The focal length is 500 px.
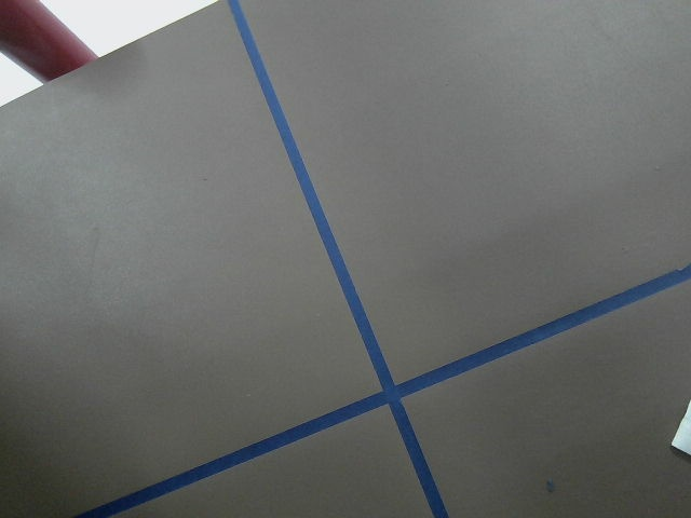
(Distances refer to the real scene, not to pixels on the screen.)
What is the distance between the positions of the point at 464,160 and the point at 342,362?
0.192 m

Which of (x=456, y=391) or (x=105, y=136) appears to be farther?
(x=105, y=136)

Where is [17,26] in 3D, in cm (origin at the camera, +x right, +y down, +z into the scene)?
(-30.4, -21.8, 46.1)

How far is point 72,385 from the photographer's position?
0.425 meters

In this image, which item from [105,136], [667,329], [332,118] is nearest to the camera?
[667,329]

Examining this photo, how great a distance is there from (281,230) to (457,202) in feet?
0.485

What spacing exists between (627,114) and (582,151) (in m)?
0.047

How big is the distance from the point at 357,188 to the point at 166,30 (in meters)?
0.253

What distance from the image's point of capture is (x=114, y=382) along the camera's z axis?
420 mm

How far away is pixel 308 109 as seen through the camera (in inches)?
17.53

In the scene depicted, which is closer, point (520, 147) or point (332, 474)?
point (332, 474)

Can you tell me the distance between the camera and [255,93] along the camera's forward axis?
457 mm

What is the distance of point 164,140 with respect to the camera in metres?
0.460

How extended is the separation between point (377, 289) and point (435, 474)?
14.4cm

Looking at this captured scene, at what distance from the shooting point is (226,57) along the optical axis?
0.469 metres

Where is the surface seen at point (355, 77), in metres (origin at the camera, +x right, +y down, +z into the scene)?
(0.009, -0.164, 0.445)

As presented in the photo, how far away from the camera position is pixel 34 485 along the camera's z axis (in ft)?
1.350

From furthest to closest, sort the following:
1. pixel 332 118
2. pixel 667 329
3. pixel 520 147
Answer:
1. pixel 332 118
2. pixel 520 147
3. pixel 667 329

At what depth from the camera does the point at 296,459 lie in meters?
0.385

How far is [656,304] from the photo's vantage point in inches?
14.51

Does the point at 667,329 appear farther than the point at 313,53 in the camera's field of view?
No

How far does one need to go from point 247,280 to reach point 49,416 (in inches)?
8.01

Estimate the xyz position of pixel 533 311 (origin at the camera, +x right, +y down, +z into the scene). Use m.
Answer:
(0.142, 0.038, 0.381)
